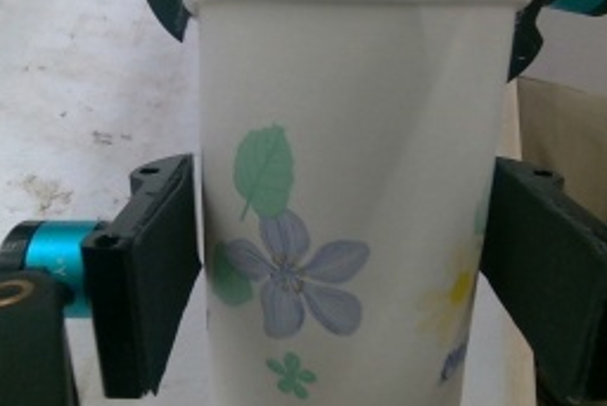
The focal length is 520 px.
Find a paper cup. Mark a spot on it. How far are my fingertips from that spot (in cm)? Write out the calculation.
Where the fingertips would meet: at (341, 216), depth ≈ 11.2 cm
Paper cup: at (354, 60), depth ≈ 6.4 cm
Ahead = object depth − fingertip depth = 6.4 − 11.2 = -4.8 cm
Right of the fingertips ≈ -0.3 cm
Down from the fingertips ≈ -2.2 cm
Distance = √(ahead² + right² + down²) = √((-4.8)² + (-0.3)² + (-2.2)²) = 5.3 cm
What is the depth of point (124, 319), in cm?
7.0
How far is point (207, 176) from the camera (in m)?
0.08
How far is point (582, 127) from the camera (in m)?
0.31
